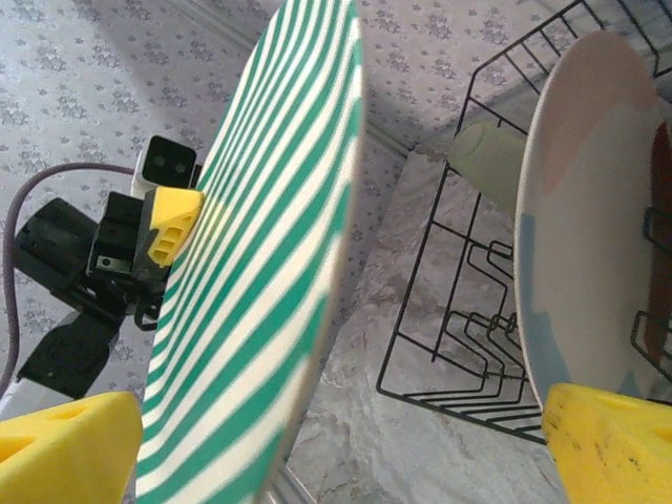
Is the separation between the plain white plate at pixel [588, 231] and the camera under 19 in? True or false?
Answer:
True
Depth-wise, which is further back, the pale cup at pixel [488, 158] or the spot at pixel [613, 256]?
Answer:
The pale cup at pixel [488, 158]
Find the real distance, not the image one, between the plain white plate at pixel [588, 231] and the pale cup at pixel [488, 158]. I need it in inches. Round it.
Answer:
9 in
